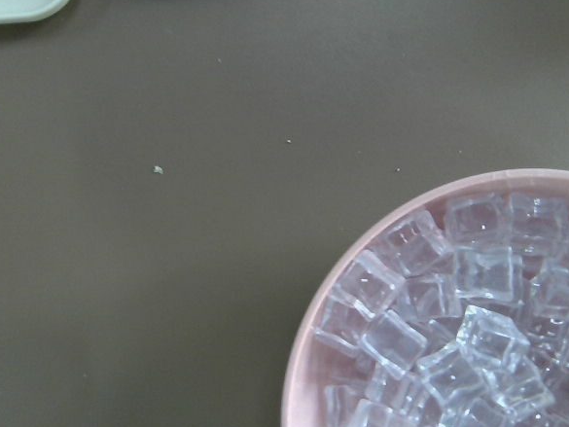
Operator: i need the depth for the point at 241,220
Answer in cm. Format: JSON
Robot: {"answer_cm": 28.2}
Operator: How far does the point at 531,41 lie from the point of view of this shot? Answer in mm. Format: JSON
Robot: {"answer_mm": 276}
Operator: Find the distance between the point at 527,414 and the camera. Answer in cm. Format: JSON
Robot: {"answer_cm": 21.6}
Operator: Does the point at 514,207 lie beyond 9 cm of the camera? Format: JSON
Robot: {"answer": true}
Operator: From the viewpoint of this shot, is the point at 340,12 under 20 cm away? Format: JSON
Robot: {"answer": false}
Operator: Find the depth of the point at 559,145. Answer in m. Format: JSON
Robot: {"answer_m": 0.274}
